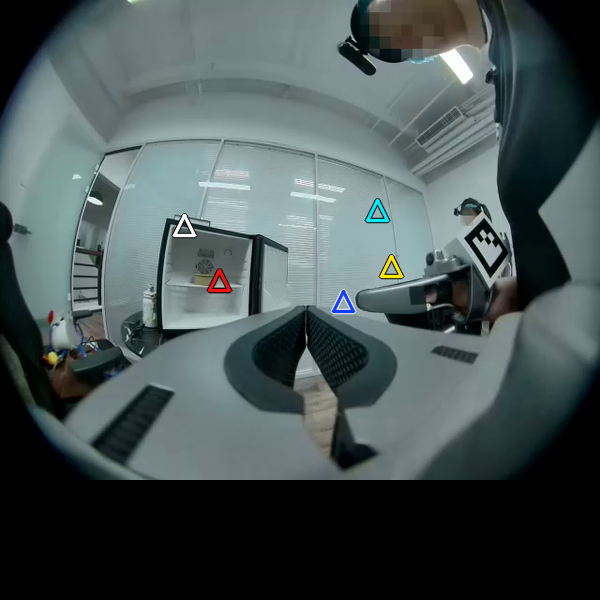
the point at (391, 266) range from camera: 1.6 m.
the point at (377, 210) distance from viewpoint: 1.7 m.
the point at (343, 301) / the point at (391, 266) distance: 0.8 m.
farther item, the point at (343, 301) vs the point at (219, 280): The point at (343, 301).
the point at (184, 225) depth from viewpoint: 0.5 m.
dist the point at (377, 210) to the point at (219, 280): 1.8 m.
